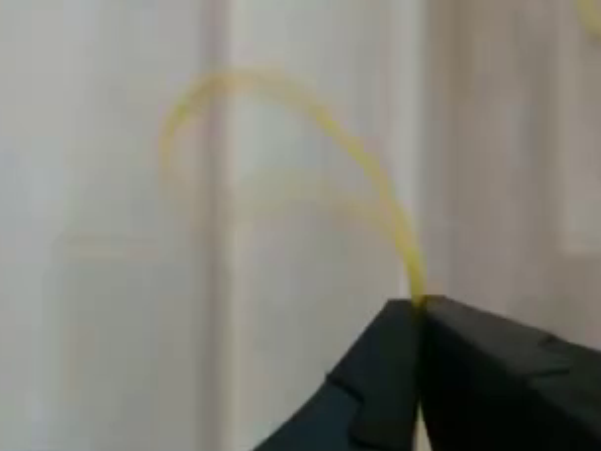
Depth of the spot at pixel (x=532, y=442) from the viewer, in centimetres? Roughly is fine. It's 6cm away.
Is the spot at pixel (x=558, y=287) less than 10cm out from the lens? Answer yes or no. no
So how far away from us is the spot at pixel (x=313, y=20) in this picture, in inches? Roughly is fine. Maybe 7in.
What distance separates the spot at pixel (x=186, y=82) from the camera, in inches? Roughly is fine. 7in.
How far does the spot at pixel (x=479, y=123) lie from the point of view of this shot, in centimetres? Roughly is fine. Roughly 16cm.
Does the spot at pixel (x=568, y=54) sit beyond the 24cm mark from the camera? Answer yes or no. no
